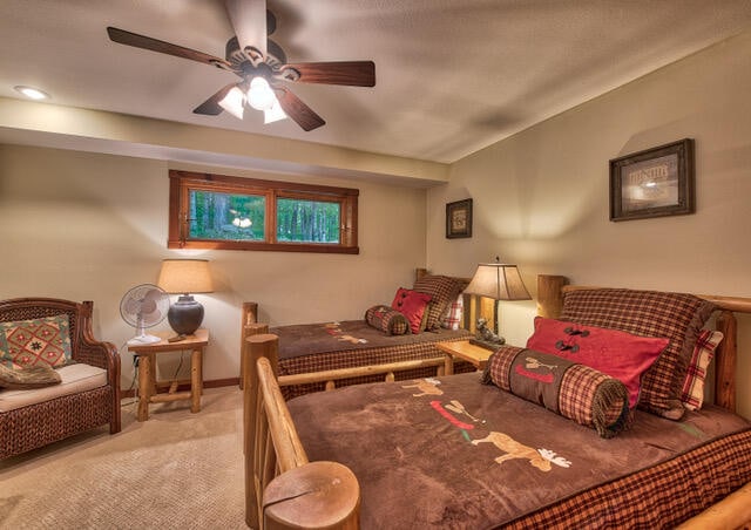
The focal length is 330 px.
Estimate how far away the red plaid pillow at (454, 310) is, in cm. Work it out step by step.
Opposite edges: (459, 294), (452, 330)
Physical size ~ 35.7 cm
Size in pixels = sqrt((459 - 452)**2 + (330 - 294)**2) = 37 px
Depth = focal length * physical size / size in pixels = 330 * 35.7 / 37 = 318.4 cm
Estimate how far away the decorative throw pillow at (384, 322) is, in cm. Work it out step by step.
Opposite edges: (366, 310), (409, 332)
Physical size ~ 42.0 cm
Size in pixels = sqrt((409 - 366)**2 + (332 - 310)**2) = 48 px
Depth = focal length * physical size / size in pixels = 330 * 42.0 / 48 = 288.8 cm
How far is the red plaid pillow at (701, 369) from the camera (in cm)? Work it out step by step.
Opposite edges: (712, 329), (688, 410)
Physical size ~ 37.9 cm
Size in pixels = sqrt((712 - 688)**2 + (410 - 329)**2) = 84 px
Depth = focal length * physical size / size in pixels = 330 * 37.9 / 84 = 148.9 cm
